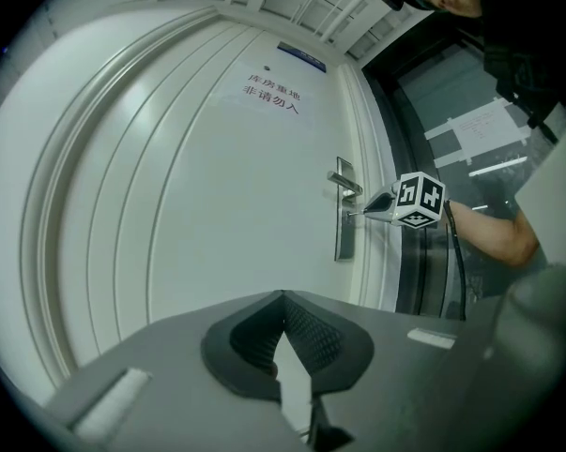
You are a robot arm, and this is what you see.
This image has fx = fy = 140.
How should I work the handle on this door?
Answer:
Grip the lever and turn it gently.
Please report the distance between the lens and the surface at column 390, row 254. Reply in plain English.
Answer:
The camera is 0.451 meters from the surface at column 390, row 254.
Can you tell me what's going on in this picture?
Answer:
A fisheye view past a dark gripper shows a closed white door with a Chinese notice on it, while a person's arm at the right reaches toward the lock with a tool bearing a black-and-white marker cube.
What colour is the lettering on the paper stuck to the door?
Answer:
The lettering is red.
What's the z-distance of the surface at column 402, row 229 from the camera? Reply in plain English.
Answer:
Looks like 0.519 meters.
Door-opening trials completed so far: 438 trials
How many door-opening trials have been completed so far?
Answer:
438 trials
Distance of the plate at column 344, row 237 from the lens? Reply in plain English.
Answer:
0.397 meters or so.
What is the distance between the camera and the surface at column 213, row 286? Reply in plain English.
Answer:
Roughly 0.261 meters from the viewpoint.
